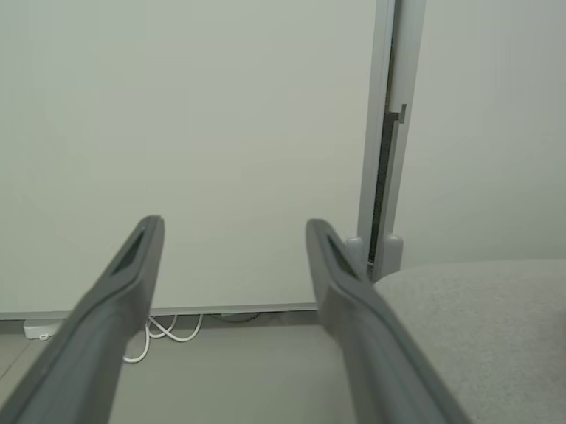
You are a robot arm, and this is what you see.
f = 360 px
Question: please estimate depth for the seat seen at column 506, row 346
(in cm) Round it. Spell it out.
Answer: Thirty-three centimetres

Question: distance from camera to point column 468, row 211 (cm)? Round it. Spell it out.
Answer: Seventy-six centimetres

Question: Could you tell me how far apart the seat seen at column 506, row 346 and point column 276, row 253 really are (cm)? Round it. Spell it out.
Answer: Forty-seven centimetres

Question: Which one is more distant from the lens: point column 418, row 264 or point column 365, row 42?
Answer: Point column 418, row 264

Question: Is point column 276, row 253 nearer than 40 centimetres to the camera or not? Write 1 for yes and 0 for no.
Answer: 0

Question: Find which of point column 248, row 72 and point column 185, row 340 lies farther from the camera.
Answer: Point column 185, row 340

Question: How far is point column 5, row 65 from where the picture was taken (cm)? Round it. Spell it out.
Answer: Fifty-five centimetres

